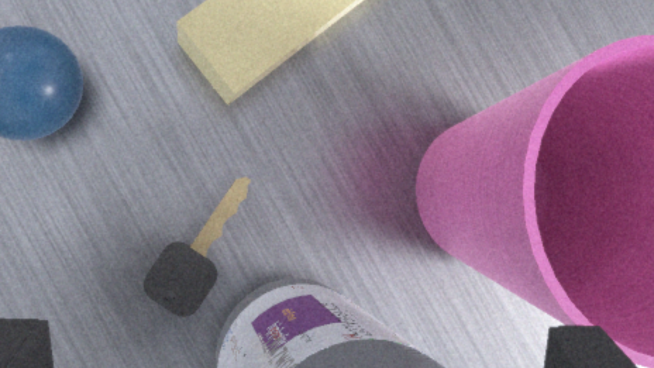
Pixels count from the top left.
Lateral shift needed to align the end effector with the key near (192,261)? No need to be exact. Left: 4 cm
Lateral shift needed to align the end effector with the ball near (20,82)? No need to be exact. Left: 9 cm
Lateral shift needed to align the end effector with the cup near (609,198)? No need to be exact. Right: 12 cm
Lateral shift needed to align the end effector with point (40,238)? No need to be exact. Left: 10 cm
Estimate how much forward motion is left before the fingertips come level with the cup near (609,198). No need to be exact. 11 cm
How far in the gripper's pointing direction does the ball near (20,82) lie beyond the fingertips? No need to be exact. 8 cm
